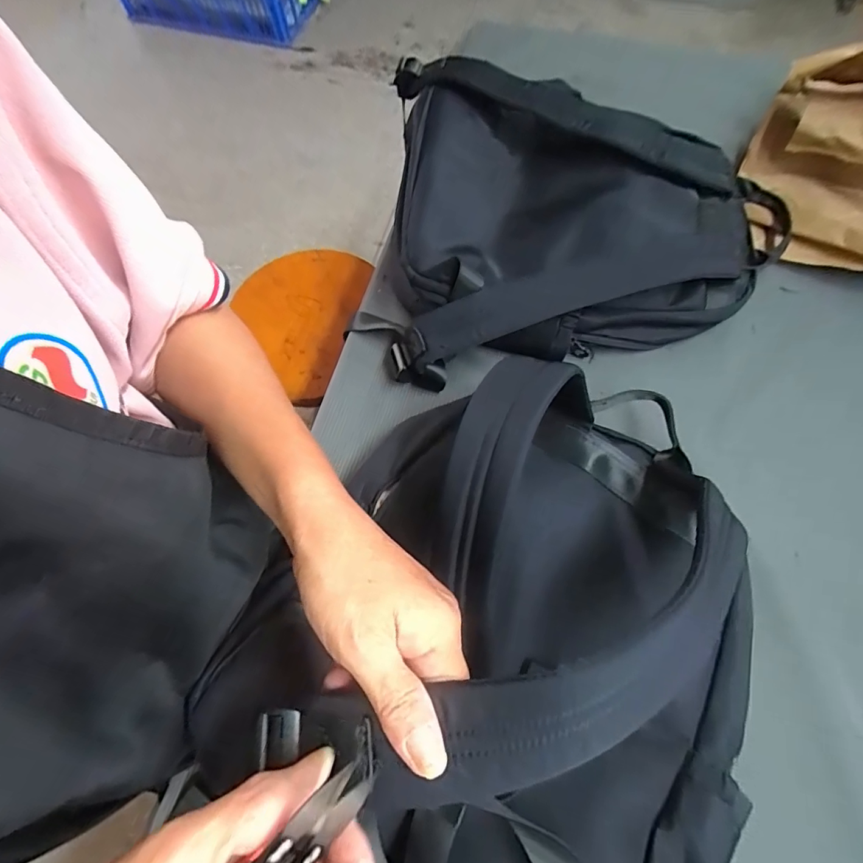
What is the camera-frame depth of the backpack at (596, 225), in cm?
47.4
